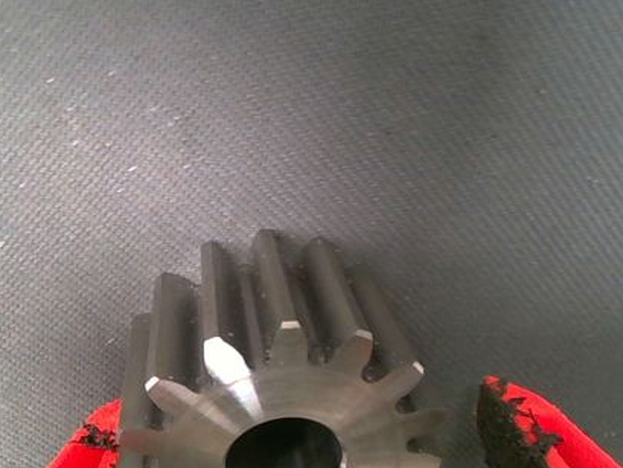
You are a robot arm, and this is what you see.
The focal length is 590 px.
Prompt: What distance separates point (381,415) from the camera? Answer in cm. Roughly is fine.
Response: Roughly 7 centimetres from the viewpoint.

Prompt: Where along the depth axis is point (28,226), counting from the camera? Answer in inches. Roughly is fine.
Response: Around 3 inches.

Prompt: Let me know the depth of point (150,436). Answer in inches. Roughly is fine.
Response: It's roughly 3 inches from the lens.

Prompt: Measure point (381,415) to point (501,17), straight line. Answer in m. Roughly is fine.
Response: About 0.05 metres apart.

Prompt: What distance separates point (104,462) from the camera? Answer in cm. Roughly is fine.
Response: I'd estimate 7 centimetres.

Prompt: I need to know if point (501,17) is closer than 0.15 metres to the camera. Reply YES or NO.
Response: YES

